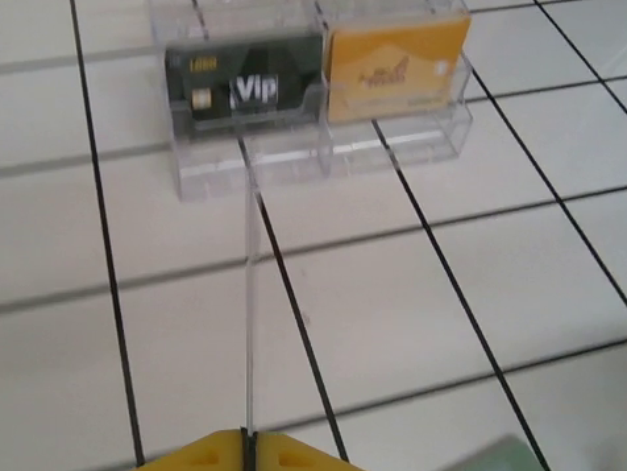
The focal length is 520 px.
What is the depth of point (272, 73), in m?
0.308
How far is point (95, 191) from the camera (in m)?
0.334
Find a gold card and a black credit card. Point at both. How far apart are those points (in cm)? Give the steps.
Gold card: at (386, 71), depth ≈ 32.3 cm
Black credit card: at (228, 87), depth ≈ 30.7 cm
Gap in the image plane ≈ 9.9 cm
Depth gap = 32.3 − 30.7 = 1.6 cm
Distance = √(gap in the image plane² + depth gap²) = √(9.9² + 1.6²) = 10.0 cm
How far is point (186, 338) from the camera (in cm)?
28.9
